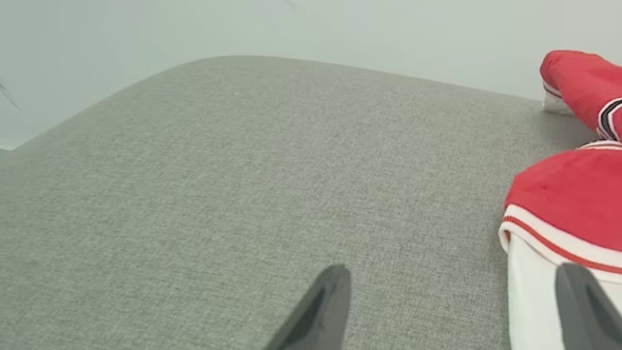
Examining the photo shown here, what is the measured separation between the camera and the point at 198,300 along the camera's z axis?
0.23 metres

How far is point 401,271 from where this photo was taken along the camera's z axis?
226mm

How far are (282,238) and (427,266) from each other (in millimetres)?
71

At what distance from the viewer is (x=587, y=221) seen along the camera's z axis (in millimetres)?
203

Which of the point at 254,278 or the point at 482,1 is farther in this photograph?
the point at 482,1

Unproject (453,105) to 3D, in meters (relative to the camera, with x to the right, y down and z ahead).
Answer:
(0.108, -0.054, 0.387)

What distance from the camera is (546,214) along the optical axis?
211 mm

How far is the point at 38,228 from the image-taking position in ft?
0.93

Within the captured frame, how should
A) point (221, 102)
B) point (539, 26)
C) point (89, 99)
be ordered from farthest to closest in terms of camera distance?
point (89, 99) > point (539, 26) > point (221, 102)

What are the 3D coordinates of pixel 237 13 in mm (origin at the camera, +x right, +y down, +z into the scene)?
(-78, -185, 674)

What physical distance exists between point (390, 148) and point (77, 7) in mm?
573

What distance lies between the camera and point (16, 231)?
0.28 m

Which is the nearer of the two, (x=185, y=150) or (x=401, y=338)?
(x=401, y=338)

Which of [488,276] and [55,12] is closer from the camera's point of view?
[488,276]

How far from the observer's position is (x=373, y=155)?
0.32 m

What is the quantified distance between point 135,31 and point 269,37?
179 millimetres

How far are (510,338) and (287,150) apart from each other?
7.47 inches

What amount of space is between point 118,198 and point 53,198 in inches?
1.38

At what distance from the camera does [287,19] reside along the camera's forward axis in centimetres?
65.4

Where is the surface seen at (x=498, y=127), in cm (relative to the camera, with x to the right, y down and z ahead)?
(13.0, -3.6, 34.9)

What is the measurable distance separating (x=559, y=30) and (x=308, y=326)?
0.55 meters

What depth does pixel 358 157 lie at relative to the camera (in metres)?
0.31

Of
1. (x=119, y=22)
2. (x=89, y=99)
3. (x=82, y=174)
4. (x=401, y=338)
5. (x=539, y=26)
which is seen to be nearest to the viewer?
(x=401, y=338)
